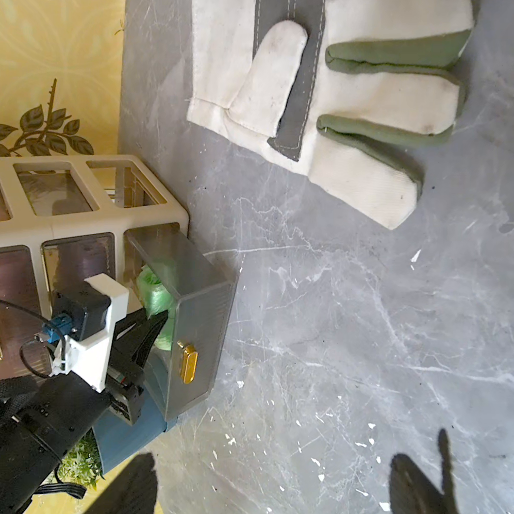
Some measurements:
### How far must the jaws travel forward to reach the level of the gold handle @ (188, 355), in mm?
225 mm

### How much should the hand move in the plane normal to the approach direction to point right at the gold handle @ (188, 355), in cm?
8 cm to the left, 14 cm down

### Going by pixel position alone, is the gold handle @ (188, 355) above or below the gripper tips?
above

